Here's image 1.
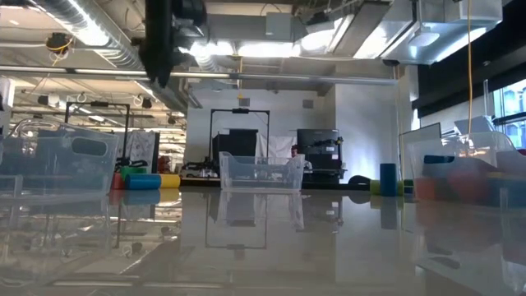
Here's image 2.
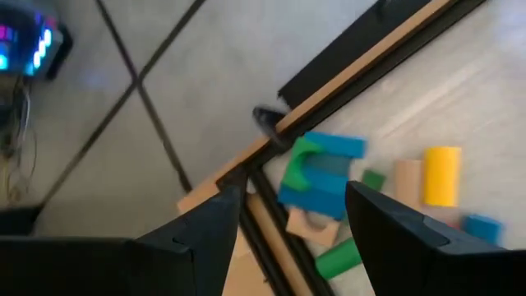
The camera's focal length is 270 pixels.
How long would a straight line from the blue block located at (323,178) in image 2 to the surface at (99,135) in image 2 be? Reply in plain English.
~2262 mm
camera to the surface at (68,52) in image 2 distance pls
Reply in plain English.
About 2374 mm.
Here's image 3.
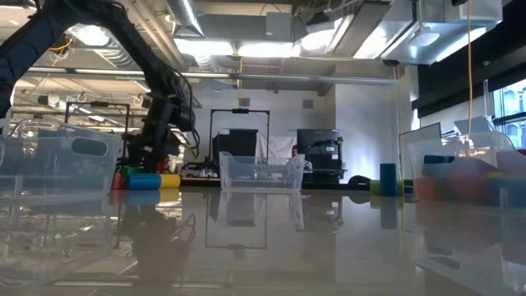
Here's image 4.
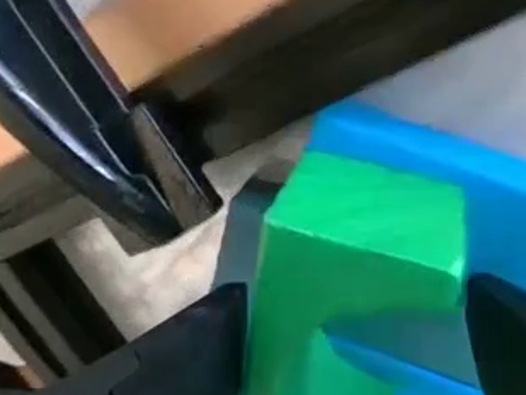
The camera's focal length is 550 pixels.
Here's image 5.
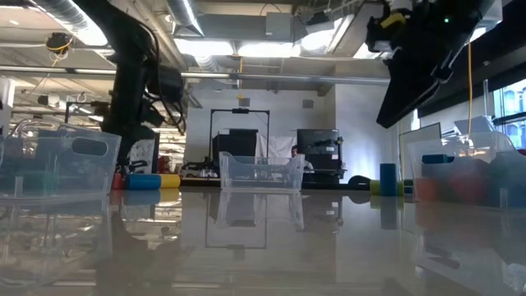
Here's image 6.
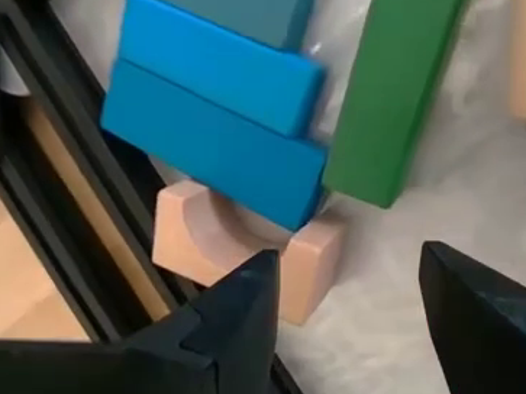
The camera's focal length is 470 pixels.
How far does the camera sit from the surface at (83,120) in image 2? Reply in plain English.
Maybe 2229 mm.
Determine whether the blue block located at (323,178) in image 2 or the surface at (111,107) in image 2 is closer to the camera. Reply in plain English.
The blue block located at (323,178) in image 2, by the look of it.
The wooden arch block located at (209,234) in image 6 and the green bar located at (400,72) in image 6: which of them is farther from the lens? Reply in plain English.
The wooden arch block, I'd say.
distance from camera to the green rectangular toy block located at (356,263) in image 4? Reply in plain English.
Roughly 86 mm.
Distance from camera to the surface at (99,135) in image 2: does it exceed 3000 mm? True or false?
false
